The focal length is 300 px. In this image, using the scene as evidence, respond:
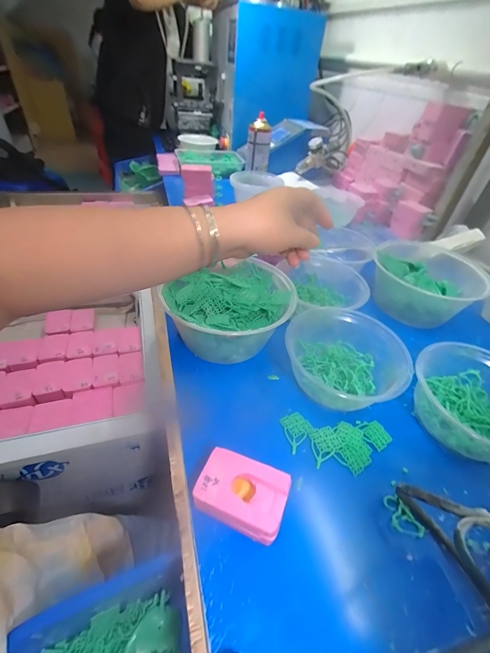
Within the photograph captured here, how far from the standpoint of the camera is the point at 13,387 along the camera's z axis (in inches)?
19.85

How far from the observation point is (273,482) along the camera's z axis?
242 millimetres

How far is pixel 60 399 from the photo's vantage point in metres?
0.511

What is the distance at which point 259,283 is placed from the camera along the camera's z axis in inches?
16.23

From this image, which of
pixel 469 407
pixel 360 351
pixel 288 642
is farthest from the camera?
pixel 360 351

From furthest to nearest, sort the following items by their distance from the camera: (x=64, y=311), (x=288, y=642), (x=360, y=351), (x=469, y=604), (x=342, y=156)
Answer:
1. (x=342, y=156)
2. (x=64, y=311)
3. (x=360, y=351)
4. (x=469, y=604)
5. (x=288, y=642)

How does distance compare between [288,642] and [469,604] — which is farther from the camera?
[469,604]

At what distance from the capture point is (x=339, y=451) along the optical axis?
29.7cm

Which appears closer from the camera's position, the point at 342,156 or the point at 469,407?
the point at 469,407

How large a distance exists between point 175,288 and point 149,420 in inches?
8.89

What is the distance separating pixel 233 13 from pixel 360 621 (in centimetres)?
123.8

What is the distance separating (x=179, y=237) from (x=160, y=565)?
0.989 feet

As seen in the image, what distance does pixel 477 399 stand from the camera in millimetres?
342

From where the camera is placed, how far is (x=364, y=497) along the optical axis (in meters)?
0.272

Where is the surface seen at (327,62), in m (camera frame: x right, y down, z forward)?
(0.278, -0.891, 1.011)

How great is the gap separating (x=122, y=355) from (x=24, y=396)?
6.56 inches

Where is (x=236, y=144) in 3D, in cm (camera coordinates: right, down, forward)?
(-3.1, -65.5, 108.0)

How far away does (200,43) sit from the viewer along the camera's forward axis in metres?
1.011

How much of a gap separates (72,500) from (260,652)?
49.0 cm

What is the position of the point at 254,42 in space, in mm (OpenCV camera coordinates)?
(25, -775, 815)

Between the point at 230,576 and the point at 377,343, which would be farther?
the point at 377,343

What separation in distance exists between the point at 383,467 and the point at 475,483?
3.60 inches

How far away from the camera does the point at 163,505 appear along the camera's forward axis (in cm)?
60.3
